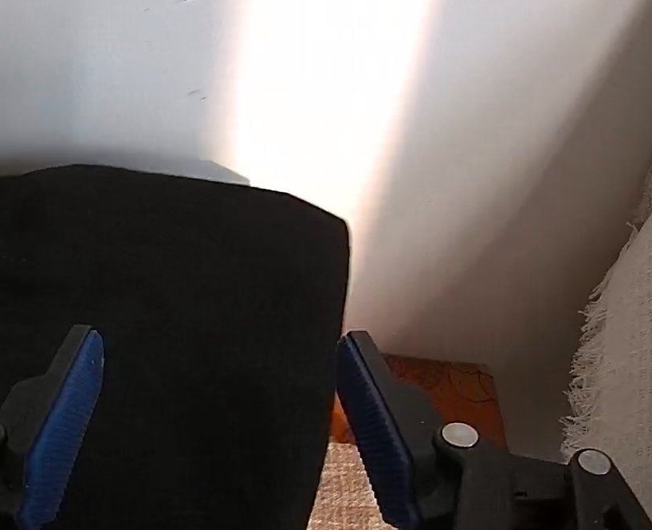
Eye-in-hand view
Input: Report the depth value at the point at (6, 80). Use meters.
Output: 0.240 m
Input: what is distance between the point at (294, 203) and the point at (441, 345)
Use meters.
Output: 0.204 m
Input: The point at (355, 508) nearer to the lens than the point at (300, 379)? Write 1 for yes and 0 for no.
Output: 0
